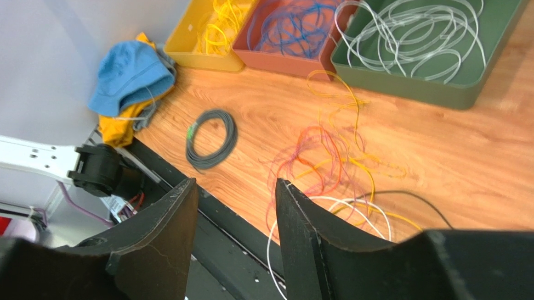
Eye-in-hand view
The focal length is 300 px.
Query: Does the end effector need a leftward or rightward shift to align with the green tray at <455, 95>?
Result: Easy: right.
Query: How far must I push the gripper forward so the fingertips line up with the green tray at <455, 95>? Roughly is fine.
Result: I'd say 0.19 metres.
